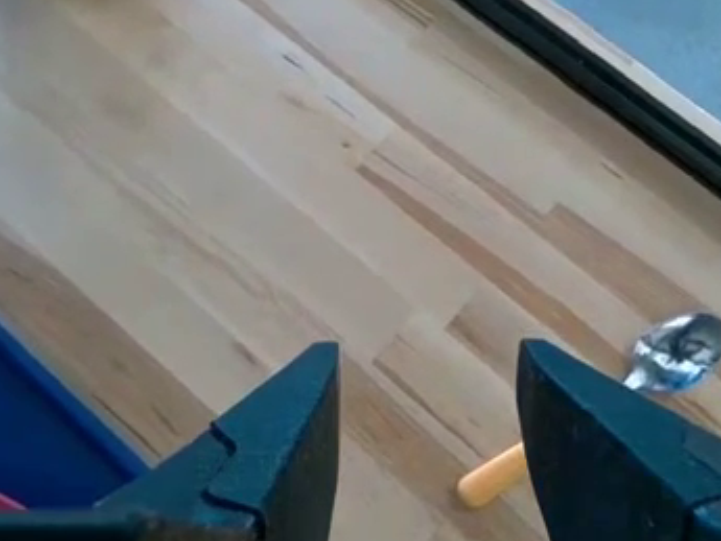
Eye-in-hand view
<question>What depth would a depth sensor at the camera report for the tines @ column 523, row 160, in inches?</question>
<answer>Can't see any tines</answer>
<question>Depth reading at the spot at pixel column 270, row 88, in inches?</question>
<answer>18.6</answer>
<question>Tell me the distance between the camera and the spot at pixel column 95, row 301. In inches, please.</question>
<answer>17.8</answer>
